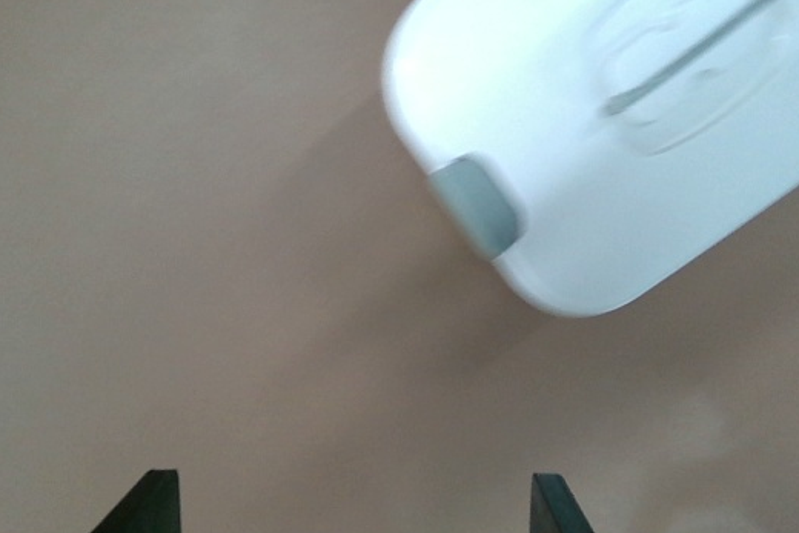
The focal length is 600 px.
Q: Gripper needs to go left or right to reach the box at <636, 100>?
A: right
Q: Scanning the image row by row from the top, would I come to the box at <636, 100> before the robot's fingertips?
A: yes
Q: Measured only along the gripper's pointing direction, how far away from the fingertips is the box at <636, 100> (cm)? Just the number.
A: 21.2
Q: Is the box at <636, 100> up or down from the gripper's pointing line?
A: up
